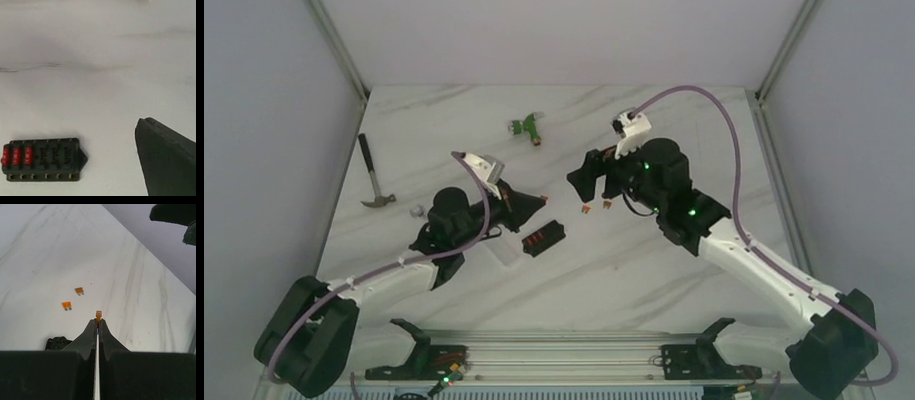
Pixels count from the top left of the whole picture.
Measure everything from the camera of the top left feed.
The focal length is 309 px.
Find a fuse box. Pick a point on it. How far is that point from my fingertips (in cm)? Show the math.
Where the fingertips would meet: at (50, 123), depth ≈ 14.9 cm
Fuse box: at (41, 159), depth ≈ 37.0 cm
Ahead = object depth - fingertip depth = 37.0 - 14.9 = 22.1 cm
Right of the fingertips ≈ -1.8 cm
Down from the fingertips ≈ 7.0 cm
Straight-line distance = sqrt(ahead^2 + right^2 + down^2) = sqrt(22.1^2 + (-1.8)^2 + 7.0^2) = 23.3 cm
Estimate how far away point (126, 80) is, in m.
0.407
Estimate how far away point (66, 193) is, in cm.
37.3
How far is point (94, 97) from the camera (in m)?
0.410
